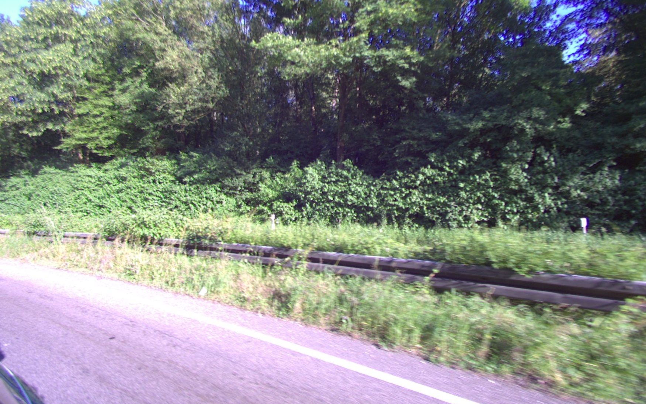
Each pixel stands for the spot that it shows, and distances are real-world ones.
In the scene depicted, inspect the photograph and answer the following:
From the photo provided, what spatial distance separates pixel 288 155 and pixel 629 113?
693 inches

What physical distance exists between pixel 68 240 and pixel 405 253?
33.5ft

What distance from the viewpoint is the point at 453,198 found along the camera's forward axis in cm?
1500

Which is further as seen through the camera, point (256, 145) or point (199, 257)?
point (256, 145)

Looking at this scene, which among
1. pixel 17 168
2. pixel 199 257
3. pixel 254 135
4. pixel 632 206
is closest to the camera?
pixel 199 257

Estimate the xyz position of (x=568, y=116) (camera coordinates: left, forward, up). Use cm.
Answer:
(-985, 1509, 334)

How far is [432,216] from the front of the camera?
49.6ft

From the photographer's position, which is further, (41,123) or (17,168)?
(17,168)

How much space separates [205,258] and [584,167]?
12539 mm

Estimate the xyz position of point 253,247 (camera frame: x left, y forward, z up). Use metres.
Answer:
(1.21, 6.39, -0.76)

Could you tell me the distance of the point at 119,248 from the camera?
28.3ft

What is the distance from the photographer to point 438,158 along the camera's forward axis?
51.6 ft

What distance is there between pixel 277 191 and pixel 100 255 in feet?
47.5

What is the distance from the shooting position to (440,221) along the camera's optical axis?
15020mm

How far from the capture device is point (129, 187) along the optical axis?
93.0 feet

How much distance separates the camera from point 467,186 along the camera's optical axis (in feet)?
47.7

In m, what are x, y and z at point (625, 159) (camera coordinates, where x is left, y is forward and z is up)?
(-10.74, 13.37, 1.45)

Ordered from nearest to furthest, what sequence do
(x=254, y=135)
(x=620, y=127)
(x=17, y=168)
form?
(x=620, y=127), (x=254, y=135), (x=17, y=168)

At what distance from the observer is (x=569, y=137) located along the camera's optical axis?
541 inches

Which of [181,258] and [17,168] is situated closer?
[181,258]

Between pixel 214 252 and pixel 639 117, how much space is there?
1374 cm

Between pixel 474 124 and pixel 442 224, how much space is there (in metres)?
4.09

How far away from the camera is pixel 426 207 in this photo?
15507mm
